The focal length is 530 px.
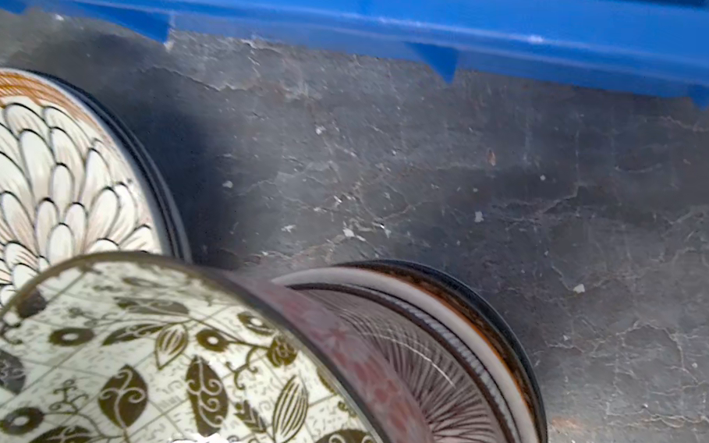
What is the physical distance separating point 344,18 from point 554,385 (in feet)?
0.527

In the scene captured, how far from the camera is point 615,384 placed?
20.2 centimetres

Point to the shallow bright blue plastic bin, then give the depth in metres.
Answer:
[358, 22], 0.149 metres

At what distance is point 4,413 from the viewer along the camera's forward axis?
0.437 ft

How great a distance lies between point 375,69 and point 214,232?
11.6cm

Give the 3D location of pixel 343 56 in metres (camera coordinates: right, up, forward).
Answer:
(-0.003, 0.071, 0.260)

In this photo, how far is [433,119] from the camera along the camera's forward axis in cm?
24.0

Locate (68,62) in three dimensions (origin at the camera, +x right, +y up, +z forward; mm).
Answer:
(-155, 81, 337)

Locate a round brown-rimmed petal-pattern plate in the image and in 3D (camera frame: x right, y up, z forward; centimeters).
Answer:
[8, 193], at (-18.6, 1.1, 33.2)

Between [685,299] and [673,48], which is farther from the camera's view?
[685,299]

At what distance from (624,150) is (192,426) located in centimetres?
18.3

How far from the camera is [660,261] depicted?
0.196m

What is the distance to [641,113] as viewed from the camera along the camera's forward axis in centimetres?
20.1

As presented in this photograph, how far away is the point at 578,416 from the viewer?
209 mm

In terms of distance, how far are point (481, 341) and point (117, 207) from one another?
223 millimetres

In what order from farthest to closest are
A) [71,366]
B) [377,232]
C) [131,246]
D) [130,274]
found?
1. [131,246]
2. [377,232]
3. [71,366]
4. [130,274]

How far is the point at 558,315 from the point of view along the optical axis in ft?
0.701

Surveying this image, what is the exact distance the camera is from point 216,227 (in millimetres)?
292

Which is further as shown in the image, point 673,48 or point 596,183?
point 596,183
